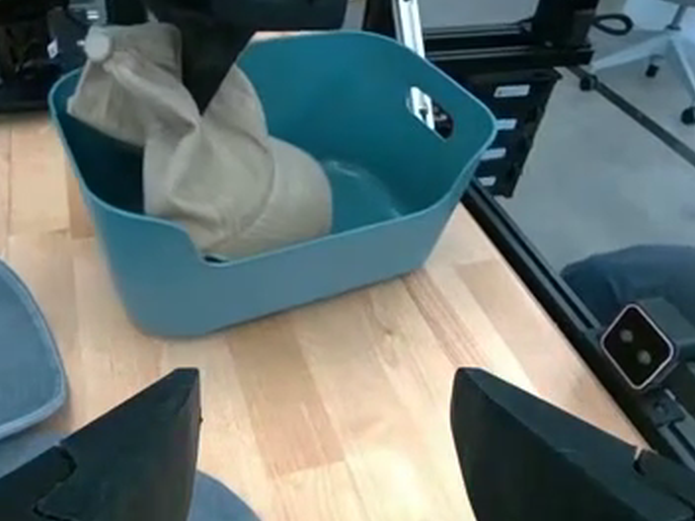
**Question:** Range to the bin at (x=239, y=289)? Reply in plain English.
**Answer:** Close to 41.1 centimeters.

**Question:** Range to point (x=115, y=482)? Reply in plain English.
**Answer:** Close to 6.2 centimeters.

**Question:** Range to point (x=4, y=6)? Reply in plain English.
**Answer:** Close to 53.9 centimeters.

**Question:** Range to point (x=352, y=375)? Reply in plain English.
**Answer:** Close to 42.6 centimeters.

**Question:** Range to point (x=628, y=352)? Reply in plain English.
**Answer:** Close to 42.7 centimeters.

